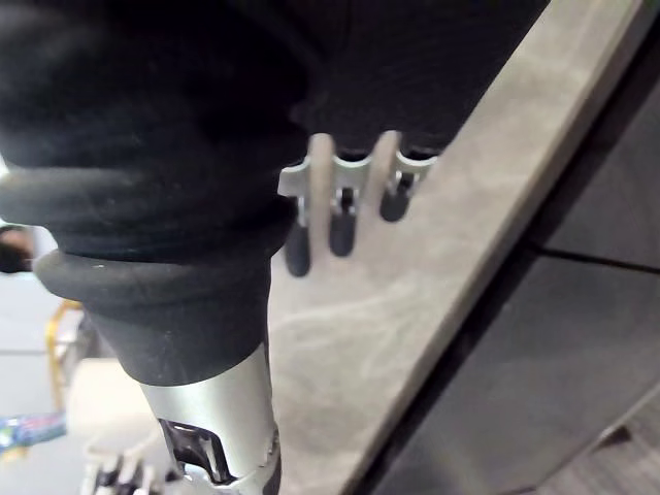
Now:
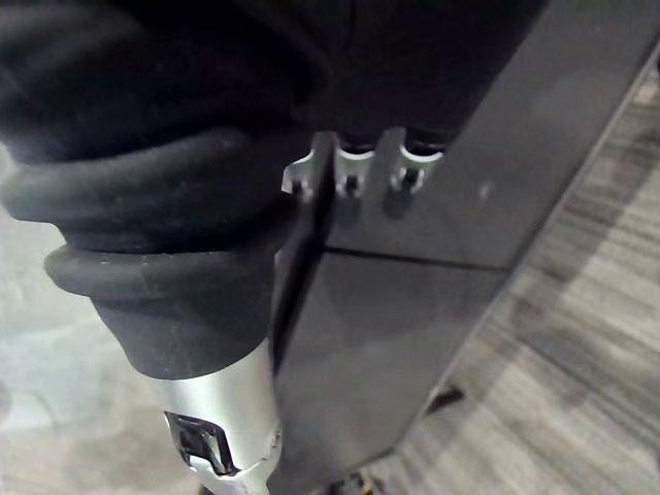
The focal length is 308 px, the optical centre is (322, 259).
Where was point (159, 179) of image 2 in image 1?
on the gripper
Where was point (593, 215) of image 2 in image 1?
out of view
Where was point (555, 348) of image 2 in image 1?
out of view
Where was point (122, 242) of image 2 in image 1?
on the gripper
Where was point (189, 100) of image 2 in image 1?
on the gripper
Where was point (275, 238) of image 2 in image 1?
on the gripper
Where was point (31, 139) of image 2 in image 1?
on the gripper
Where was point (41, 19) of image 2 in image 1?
on the gripper
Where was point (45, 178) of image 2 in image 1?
on the gripper
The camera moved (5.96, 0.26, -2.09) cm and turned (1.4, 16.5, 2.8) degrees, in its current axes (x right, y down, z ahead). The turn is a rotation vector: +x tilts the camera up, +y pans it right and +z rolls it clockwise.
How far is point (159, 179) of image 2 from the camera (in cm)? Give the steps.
Same point in image 1: it moves with the camera, so can't triangulate
Estimated depth: about 4.9 cm
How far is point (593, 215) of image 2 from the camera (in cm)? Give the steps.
Same point in image 1: out of view, so can't triangulate
Estimated depth: about 50.2 cm
